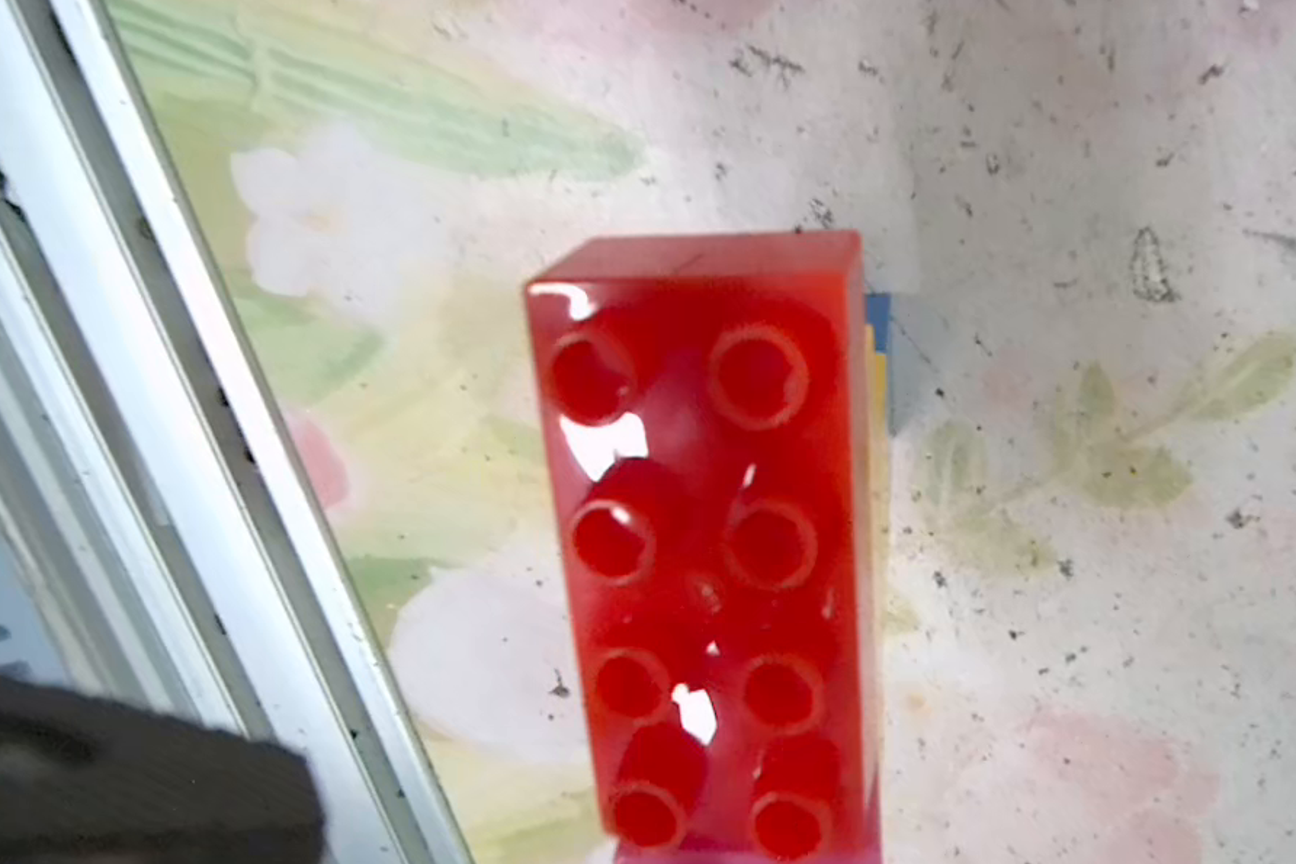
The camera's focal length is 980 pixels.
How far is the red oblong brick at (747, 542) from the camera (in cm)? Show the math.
Physical size: about 3.1 cm
Edges: (561, 555), (867, 534)
Size in the image = sqrt((867 - 561)^2 + (555 - 534)^2) = 307 px
Distance = focal length * physical size / size in the image = 980 * 3.1 / 307 = 9.9 cm
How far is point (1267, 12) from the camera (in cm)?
18.2
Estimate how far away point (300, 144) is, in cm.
21.5
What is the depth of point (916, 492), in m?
0.223
